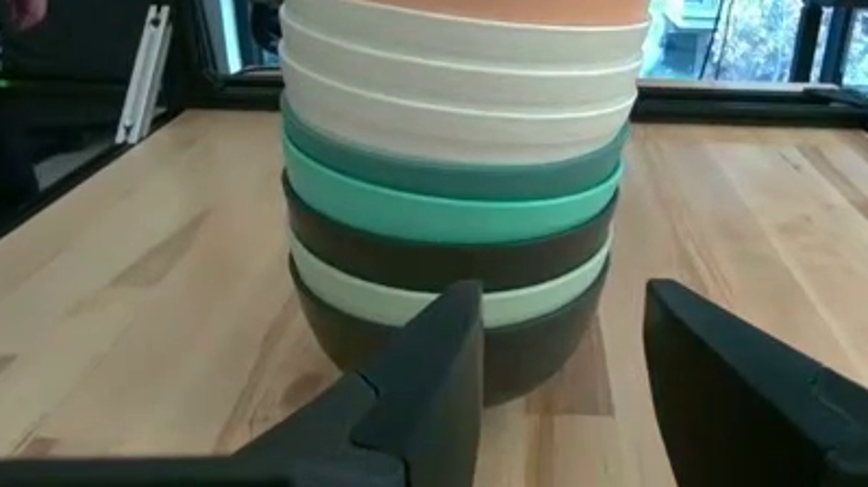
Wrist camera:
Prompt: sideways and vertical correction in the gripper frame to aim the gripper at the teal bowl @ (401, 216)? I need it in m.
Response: 0.047 m to the left / 0.043 m down

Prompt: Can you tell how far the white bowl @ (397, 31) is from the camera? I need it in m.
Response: 0.229 m

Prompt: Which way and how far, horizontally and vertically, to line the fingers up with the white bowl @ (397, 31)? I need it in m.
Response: 0.045 m to the left / 0.023 m up

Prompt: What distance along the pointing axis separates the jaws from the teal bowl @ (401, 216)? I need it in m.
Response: 0.139 m

